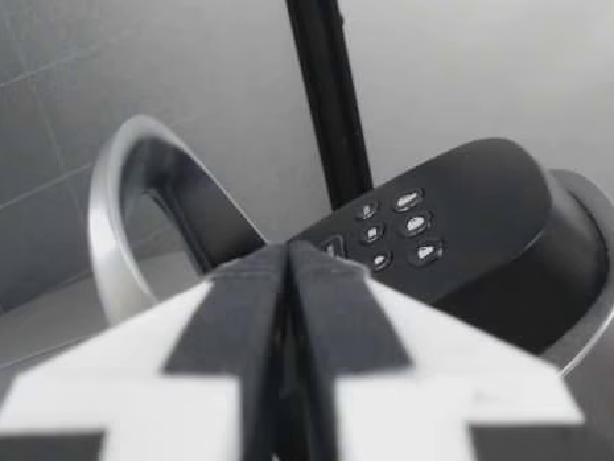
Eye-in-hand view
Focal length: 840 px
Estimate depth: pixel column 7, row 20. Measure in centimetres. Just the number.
34.0

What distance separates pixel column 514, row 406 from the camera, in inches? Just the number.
2.5

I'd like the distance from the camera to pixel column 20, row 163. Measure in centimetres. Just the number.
35.8

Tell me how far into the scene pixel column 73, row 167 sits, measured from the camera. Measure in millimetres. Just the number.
374

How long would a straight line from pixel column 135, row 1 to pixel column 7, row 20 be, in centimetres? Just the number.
5.8

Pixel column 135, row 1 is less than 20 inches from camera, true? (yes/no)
Yes

